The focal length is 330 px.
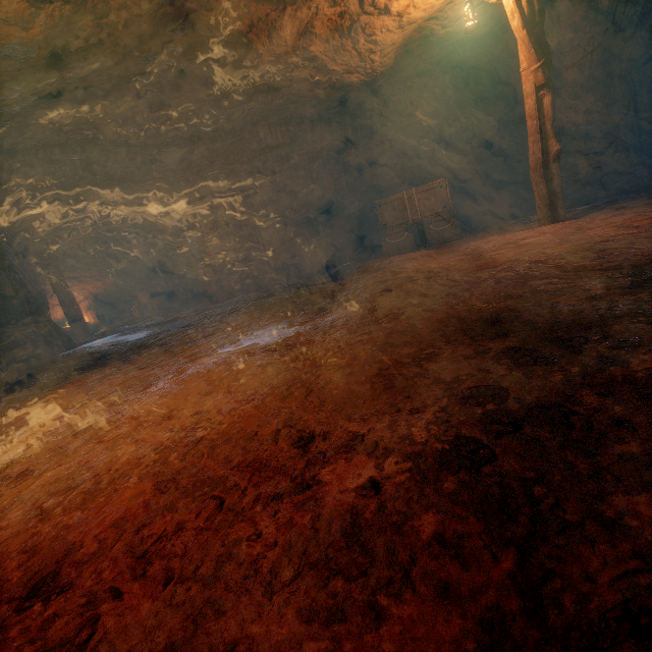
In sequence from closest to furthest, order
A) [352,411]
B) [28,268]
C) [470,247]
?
[352,411] < [470,247] < [28,268]

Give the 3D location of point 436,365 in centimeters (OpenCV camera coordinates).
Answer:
(67, 24, 197)

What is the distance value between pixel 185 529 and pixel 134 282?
2031 cm

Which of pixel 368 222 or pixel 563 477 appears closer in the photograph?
pixel 563 477

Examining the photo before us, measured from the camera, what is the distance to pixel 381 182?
1340 centimetres

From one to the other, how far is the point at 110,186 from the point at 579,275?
12.5m

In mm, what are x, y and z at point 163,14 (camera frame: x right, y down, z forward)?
(-2537, -4859, 5090)

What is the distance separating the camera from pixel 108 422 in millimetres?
2473

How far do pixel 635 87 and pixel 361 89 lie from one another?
26.4 ft

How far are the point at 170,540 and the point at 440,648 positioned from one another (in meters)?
0.97

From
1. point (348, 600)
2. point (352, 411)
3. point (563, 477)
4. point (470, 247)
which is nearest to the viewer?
point (348, 600)

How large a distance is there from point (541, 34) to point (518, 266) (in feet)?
17.3

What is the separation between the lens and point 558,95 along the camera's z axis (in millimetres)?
8812

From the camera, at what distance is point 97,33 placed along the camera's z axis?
16.3 feet

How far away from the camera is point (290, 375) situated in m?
2.35

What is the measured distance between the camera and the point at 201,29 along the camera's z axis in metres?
5.39

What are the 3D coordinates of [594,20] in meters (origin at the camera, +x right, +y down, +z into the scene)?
(6.43, -7.31, 7.81)

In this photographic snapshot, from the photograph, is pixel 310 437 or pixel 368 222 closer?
pixel 310 437

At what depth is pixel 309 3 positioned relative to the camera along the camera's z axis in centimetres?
570

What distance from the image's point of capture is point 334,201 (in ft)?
44.6

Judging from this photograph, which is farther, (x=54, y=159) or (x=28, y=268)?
(x=28, y=268)

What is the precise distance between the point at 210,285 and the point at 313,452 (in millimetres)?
11203

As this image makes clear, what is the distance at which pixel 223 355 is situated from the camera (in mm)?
3162
